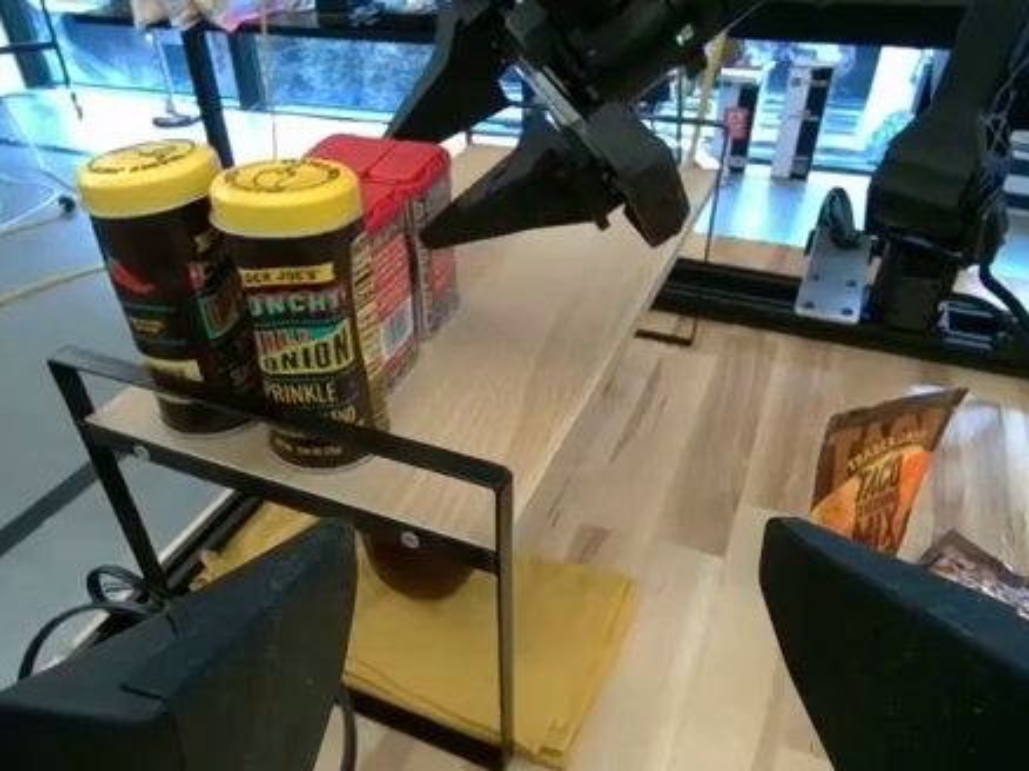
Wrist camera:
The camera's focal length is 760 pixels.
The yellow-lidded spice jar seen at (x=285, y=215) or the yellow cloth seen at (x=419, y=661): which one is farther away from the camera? the yellow cloth
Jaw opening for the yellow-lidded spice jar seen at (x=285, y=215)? roughly 4.4 cm
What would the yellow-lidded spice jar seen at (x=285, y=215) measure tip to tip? roughly 9.0 cm
